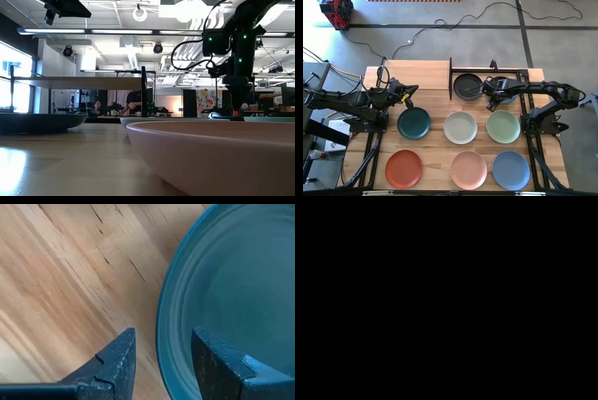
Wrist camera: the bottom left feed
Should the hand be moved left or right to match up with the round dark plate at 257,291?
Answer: Right
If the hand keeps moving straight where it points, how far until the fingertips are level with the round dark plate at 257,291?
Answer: 72 millimeters
